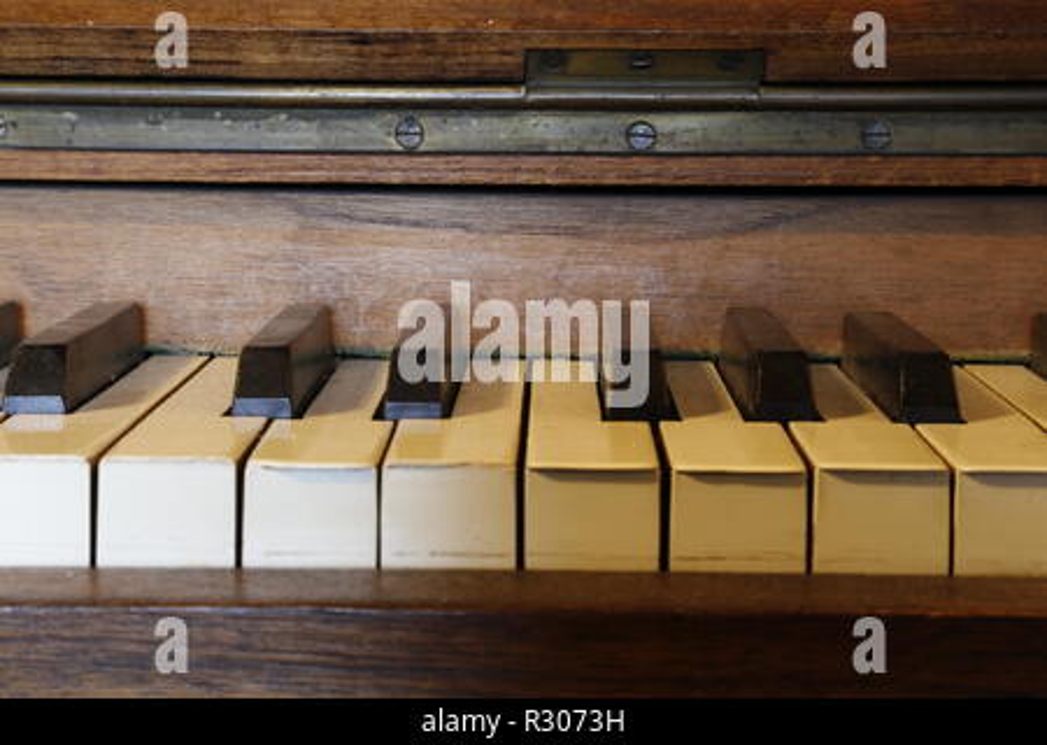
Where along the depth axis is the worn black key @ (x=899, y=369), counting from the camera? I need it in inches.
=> 15.8 in
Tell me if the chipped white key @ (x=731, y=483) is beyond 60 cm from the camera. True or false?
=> false
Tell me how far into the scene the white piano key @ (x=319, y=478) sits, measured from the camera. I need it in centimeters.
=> 36.9 cm
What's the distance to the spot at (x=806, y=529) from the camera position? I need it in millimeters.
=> 370 mm
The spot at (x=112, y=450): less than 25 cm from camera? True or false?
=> false
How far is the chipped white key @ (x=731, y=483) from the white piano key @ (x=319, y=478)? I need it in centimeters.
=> 7.0 cm
